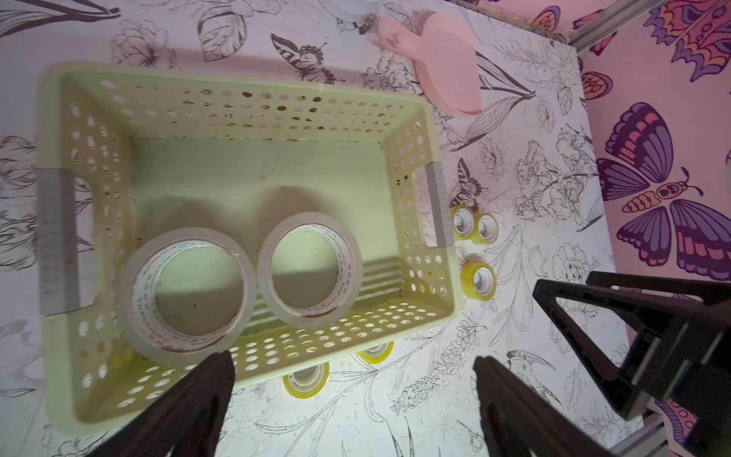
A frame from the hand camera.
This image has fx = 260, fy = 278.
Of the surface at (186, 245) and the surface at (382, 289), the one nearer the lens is the surface at (186, 245).
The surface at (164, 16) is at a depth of 26 cm.
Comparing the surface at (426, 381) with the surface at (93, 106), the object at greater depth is the surface at (426, 381).
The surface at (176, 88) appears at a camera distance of 19 cm.
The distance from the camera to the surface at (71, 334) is 15 cm.
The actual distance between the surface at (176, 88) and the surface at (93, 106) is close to 6 cm.
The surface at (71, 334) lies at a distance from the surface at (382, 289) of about 26 cm.
